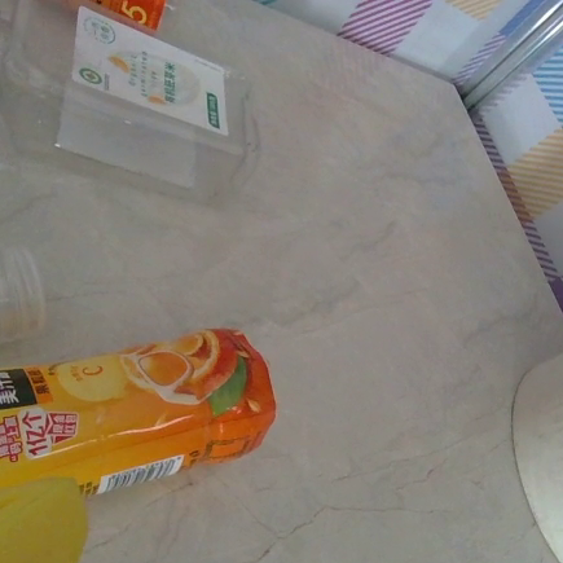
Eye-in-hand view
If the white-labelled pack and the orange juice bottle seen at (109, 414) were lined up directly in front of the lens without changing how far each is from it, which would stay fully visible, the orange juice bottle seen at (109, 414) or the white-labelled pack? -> The orange juice bottle.
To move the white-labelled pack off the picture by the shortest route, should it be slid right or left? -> Left.
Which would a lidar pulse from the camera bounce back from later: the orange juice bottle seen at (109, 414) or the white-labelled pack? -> The white-labelled pack.
